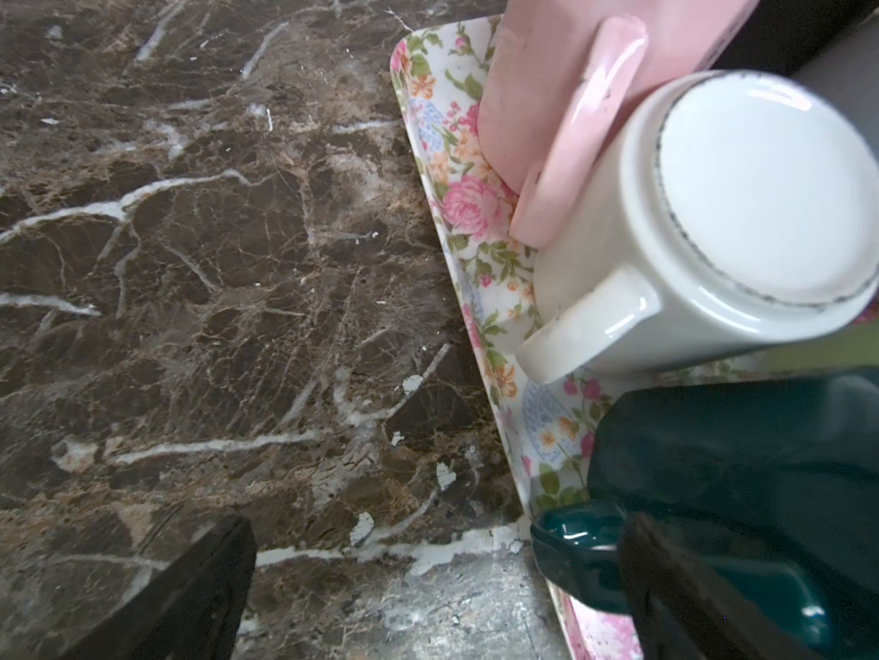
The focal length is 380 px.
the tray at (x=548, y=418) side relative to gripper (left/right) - right
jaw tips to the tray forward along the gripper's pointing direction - 70 millimeters
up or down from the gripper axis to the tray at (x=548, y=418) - down
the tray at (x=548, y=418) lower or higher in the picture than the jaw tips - higher
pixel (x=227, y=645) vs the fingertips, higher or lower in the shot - lower
